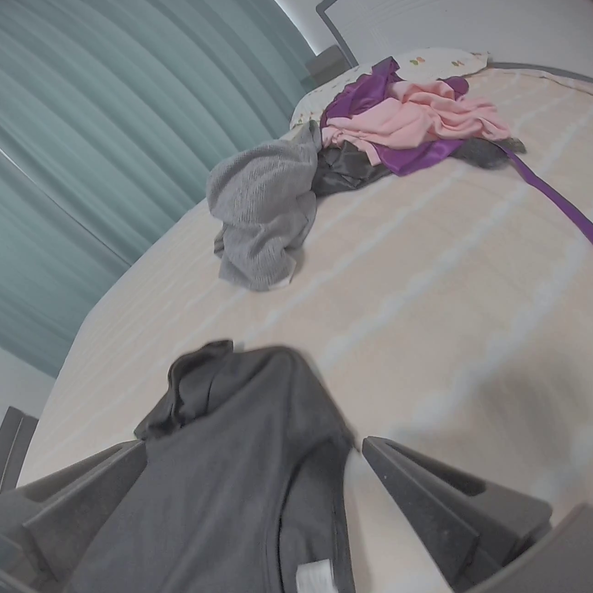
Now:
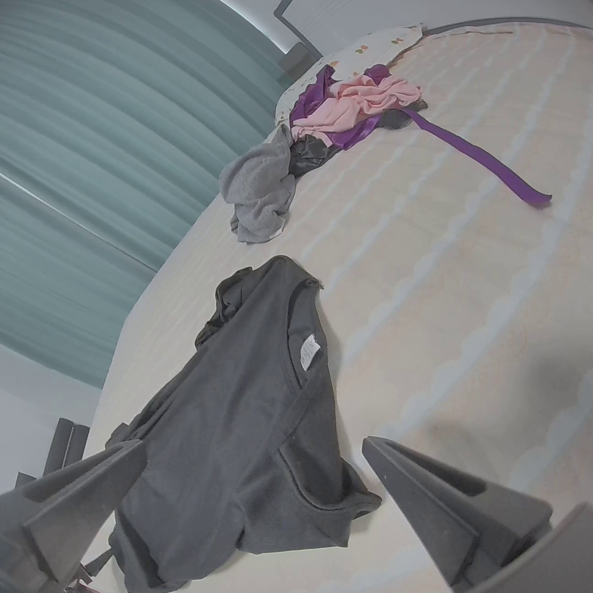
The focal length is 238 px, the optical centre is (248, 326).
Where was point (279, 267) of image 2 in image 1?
[280, 369]
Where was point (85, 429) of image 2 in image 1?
[34, 421]
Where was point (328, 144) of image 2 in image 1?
[373, 161]
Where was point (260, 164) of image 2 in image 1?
[273, 169]
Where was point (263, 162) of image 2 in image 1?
[278, 166]
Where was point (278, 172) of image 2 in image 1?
[296, 184]
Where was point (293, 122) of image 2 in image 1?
[328, 120]
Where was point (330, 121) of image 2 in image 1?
[386, 130]
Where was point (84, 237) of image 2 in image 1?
[56, 215]
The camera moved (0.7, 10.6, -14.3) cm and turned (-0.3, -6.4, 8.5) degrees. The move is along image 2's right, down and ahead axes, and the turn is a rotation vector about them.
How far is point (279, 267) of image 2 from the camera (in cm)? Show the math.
Match in image 1: (280, 369)
Lens distortion: small
Corrected for the turn = (280, 369) rotated by (0.3, 6.4, -8.5) degrees = (314, 361)
Parallax in y = 361 - 267 = 94 px
Pixels from centre = 361 - 326 = 35 px
Depth = (focal length * move down - pixels from centre * move ahead) / parallax = (238 * 10.6 - 35 * (-14.3)) / 94 = (2522.8 - (-500.5)) / 94 = 3023.3 / 94 = 32.2 cm
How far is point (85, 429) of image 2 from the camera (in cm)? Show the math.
Match in image 1: (34, 421)
Lens distortion: too large to triangulate
Estimated depth ≈ 203.6 cm
